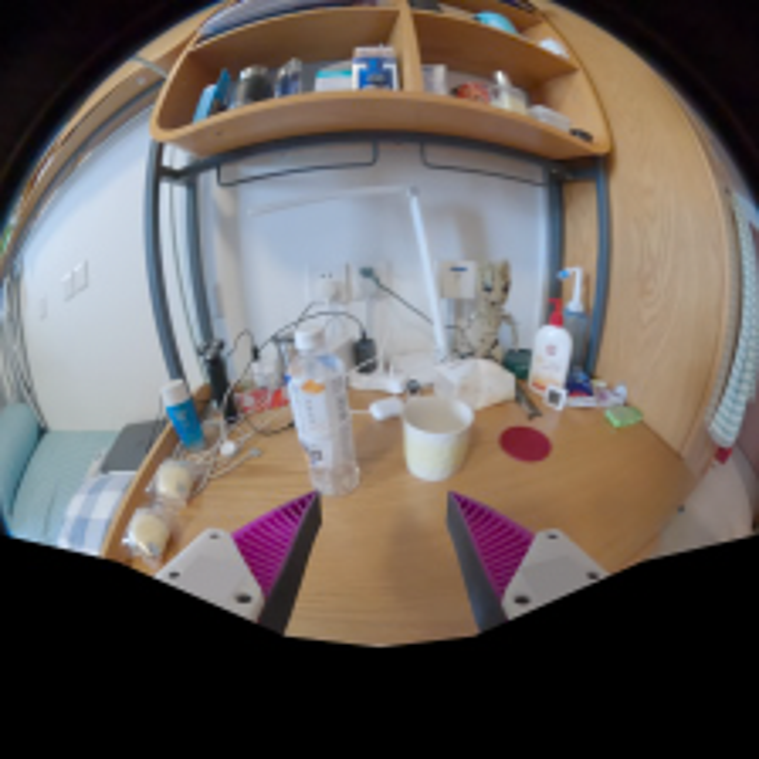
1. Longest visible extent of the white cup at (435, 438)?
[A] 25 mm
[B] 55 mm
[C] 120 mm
C
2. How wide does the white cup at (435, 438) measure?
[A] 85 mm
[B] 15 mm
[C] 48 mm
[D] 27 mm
A
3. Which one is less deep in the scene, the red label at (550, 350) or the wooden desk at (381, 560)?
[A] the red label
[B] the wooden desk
B
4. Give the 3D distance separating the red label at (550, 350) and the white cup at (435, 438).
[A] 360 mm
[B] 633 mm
A
